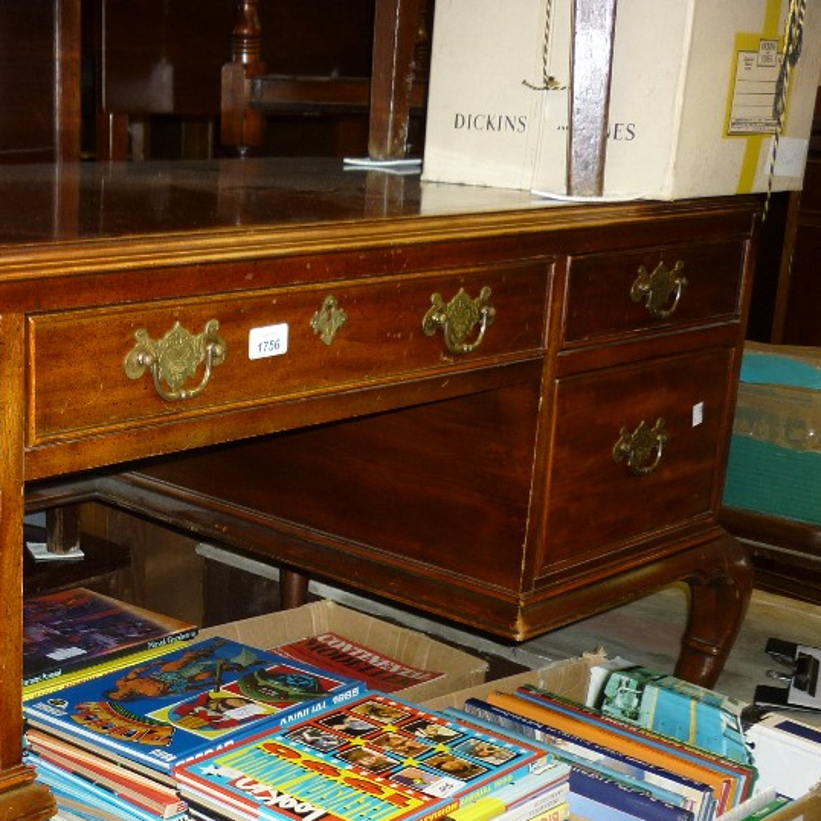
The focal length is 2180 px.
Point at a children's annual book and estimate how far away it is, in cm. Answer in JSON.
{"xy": [357, 774], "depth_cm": 194.7}
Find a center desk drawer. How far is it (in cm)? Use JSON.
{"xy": [272, 344], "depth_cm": 186.7}
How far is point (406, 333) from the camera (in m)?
1.991
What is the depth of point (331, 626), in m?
2.618
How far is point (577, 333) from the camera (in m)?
2.206
